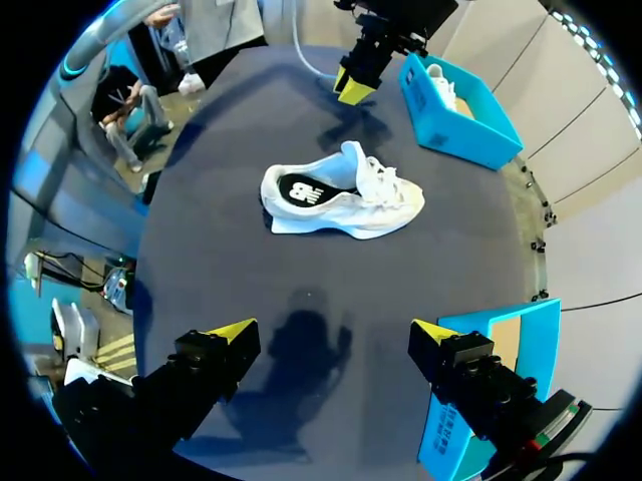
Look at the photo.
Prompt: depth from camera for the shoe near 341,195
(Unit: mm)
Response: approx. 274mm

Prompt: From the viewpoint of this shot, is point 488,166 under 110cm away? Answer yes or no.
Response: yes

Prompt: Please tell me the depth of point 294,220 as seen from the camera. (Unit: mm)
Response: approx. 333mm

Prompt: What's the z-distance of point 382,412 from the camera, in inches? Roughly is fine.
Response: approx. 12in

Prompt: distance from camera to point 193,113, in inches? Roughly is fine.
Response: approx. 17in

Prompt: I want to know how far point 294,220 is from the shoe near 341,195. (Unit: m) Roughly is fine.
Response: approx. 0.10m

